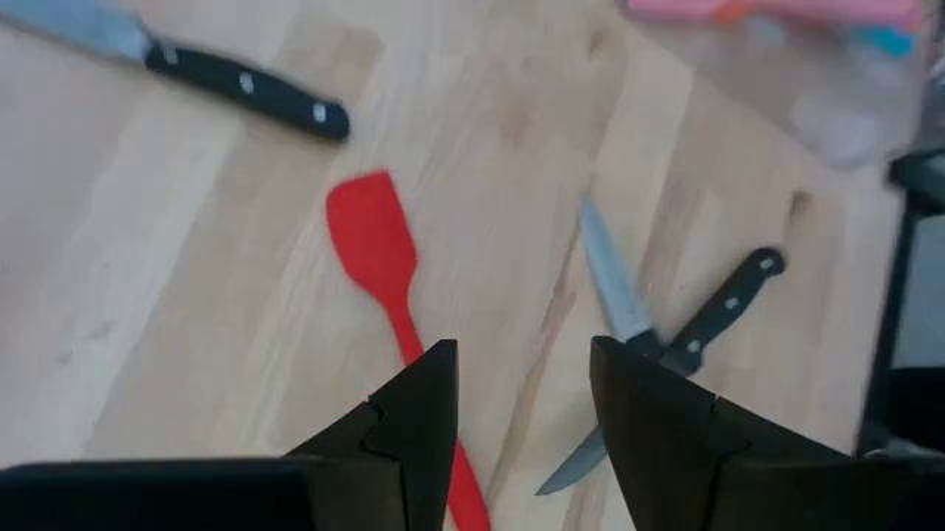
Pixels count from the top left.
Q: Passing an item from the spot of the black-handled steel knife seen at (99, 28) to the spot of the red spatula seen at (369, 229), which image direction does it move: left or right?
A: right
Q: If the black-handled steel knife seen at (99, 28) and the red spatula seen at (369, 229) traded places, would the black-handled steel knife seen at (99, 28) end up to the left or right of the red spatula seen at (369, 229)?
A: right
